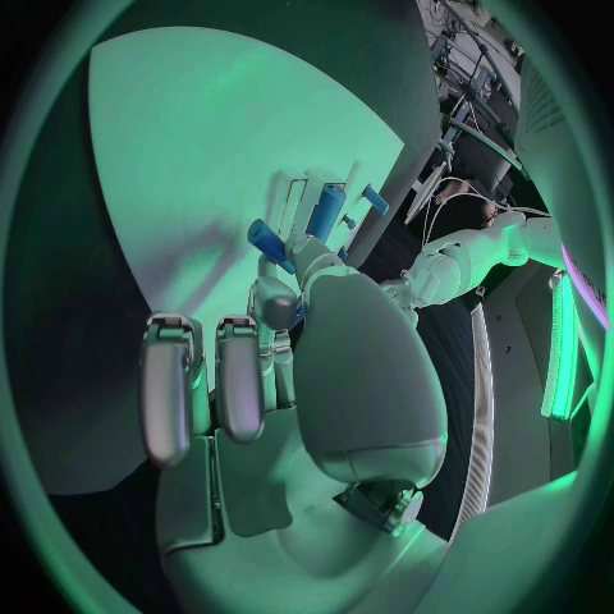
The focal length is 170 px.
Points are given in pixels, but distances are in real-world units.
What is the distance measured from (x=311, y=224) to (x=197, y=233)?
0.106m

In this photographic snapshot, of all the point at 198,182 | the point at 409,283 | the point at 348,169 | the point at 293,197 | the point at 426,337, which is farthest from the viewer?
the point at 426,337

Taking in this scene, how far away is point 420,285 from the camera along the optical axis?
0.973 feet

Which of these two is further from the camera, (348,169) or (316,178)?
(348,169)

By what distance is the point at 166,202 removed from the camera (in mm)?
68

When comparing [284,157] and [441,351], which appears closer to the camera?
[284,157]

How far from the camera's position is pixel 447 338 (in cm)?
139.7

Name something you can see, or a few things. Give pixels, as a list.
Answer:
- little blue peg (267, 239)

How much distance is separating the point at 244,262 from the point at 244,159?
8.1 cm

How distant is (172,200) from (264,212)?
0.076m

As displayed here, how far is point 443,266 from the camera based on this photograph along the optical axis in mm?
274

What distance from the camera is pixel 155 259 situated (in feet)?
0.264

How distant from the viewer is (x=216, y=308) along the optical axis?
16.5 cm

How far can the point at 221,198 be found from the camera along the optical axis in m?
0.095

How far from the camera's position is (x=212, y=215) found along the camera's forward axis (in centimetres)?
9.8

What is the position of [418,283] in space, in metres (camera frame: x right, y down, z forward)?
(0.234, -0.038, 0.299)

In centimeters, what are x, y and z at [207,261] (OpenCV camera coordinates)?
(-7.3, -2.8, 11.9)

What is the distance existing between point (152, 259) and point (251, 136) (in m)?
0.084
